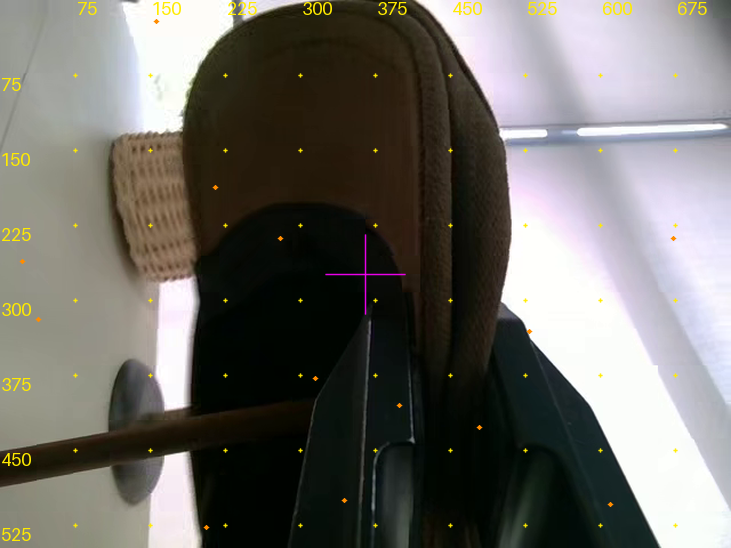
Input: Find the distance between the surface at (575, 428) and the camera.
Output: 0.061 m
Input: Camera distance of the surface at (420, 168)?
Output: 0.073 m
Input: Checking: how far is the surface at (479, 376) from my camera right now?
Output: 0.067 m
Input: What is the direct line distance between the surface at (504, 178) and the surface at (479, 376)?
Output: 0.031 m
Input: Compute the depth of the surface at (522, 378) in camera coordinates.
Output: 0.062 m
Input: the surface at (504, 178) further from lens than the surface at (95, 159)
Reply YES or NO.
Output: NO
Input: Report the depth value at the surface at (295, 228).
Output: 0.124 m
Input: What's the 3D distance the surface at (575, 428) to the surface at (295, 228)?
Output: 0.086 m
